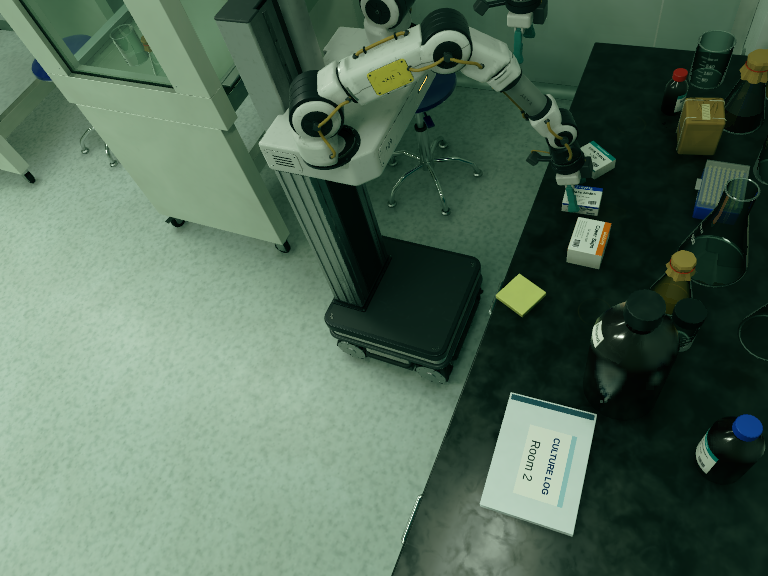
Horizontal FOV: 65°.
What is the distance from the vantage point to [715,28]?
7.454 ft

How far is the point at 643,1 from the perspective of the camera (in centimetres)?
229.7

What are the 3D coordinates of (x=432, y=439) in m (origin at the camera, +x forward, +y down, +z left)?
(2.005, 0.501, -0.160)

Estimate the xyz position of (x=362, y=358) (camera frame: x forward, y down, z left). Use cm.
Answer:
(220.8, 25.7, 7.8)

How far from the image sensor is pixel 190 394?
2.27 m

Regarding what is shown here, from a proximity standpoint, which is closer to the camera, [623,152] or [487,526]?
[487,526]

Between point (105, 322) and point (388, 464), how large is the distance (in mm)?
1380

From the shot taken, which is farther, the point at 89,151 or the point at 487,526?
the point at 89,151

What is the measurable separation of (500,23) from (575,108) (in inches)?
49.24

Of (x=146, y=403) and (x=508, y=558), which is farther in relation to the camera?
(x=146, y=403)

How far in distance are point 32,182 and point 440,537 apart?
2.99m

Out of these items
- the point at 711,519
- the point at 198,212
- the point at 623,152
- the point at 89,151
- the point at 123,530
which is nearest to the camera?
the point at 711,519

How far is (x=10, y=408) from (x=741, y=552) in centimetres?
249.7

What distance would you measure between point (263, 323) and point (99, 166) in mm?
1455

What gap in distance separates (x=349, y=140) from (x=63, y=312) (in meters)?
1.94

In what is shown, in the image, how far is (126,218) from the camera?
2.87 metres

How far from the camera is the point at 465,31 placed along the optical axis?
40.64 inches

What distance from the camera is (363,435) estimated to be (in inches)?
81.01

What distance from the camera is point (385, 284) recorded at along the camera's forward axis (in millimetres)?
2080

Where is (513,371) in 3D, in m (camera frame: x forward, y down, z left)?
(1.203, 0.166, -0.257)

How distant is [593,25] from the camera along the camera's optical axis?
245.6 centimetres

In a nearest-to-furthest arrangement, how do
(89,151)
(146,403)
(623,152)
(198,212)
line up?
(623,152)
(146,403)
(198,212)
(89,151)

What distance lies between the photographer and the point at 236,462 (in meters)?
2.09
